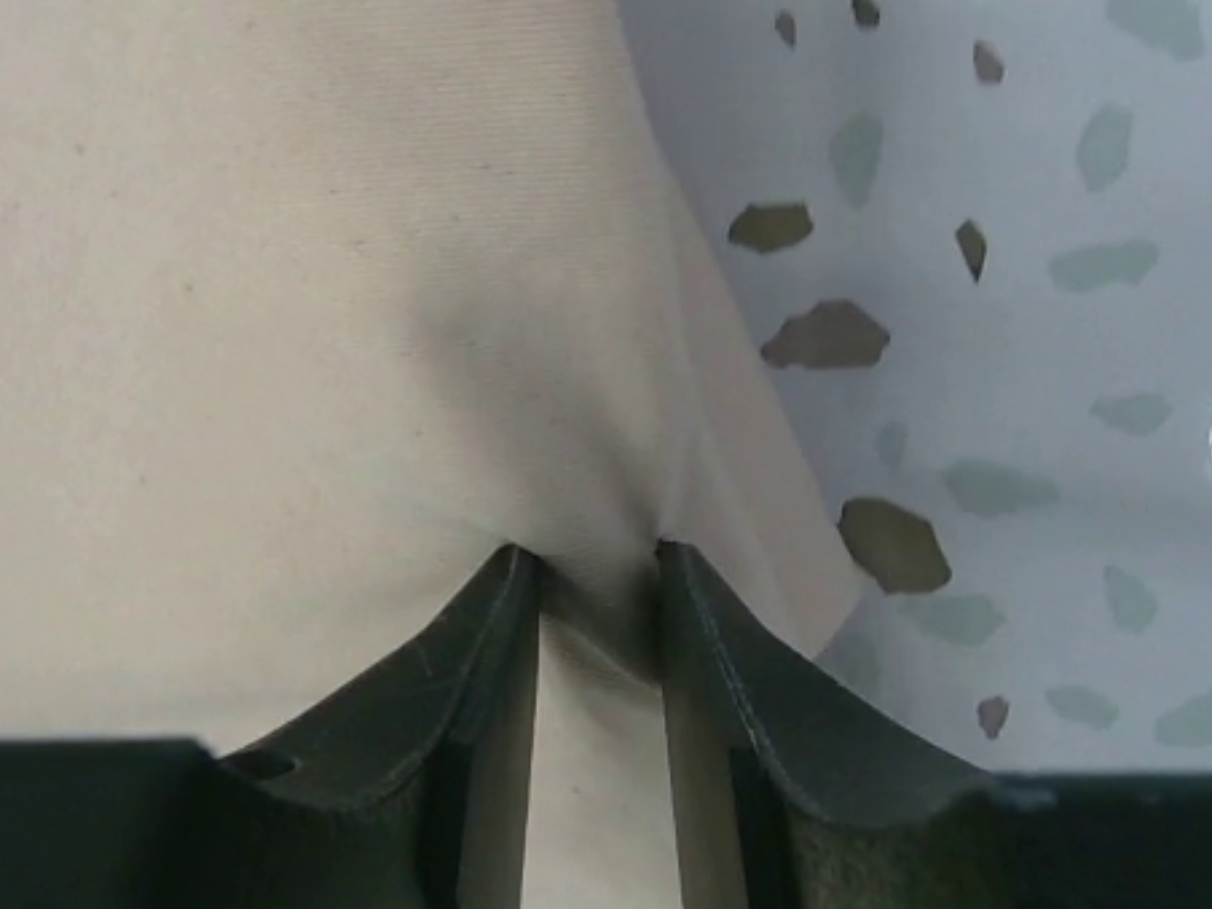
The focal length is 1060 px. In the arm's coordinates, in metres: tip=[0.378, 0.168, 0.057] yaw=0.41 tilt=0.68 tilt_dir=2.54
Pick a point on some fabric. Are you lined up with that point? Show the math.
Fabric: pixel (221, 264)
Where the gripper would land if lowered vertically: (598, 569)
Error right in the picture ≈ -0.049 m
Error up in the picture ≈ 0.042 m
Picture right, in the arm's axes = (cos(yaw), sin(yaw)) = (cos(0.41), sin(0.41)) = (0.917, 0.399)
Picture up, in the arm's axes = (-sin(yaw), cos(yaw)) = (-0.399, 0.917)
Move = error right × picture right + error up × picture up = -0.049 × (0.917, 0.399) + 0.042 × (-0.399, 0.917) = (-0.062, 0.019) m
New position = tip + move = (0.378, 0.168) + (-0.062, 0.019) = (0.316, 0.187) m
Distance to move = √((-0.062)² + 0.019²) = 0.065 m
Lined up (within 0.02 m)? 0.065 ≥ 0.02, so no
